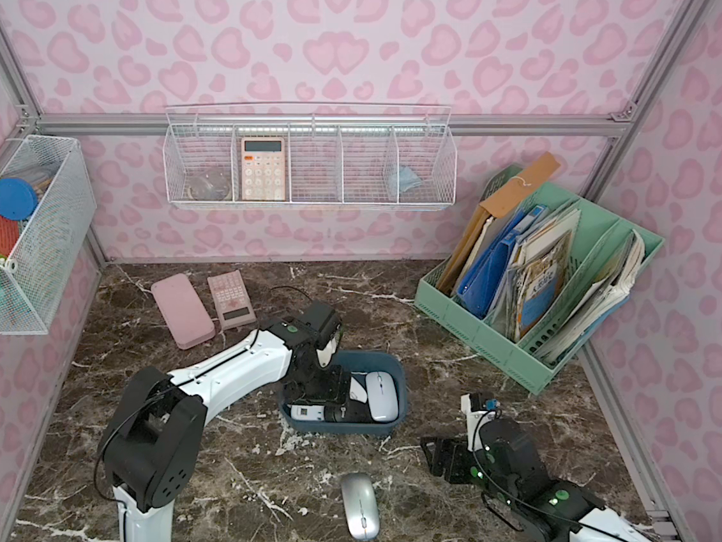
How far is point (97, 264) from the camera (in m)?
1.241
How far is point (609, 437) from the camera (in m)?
0.922
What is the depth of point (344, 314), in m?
1.118
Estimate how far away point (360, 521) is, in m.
0.806
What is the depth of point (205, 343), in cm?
107.2
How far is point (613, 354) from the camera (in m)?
1.074
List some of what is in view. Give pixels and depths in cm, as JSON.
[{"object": "silver computer mouse", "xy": [359, 496], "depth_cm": 86.6}, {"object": "white slim computer mouse", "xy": [383, 401], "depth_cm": 95.2}, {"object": "brown envelope folder", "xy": [501, 201], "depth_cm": 85.7}, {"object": "magazines stack", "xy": [539, 264], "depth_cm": 91.4}, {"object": "white papers bundle", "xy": [611, 296], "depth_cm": 82.3}, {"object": "orange calculator in shelf", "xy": [263, 160], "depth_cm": 95.1}]
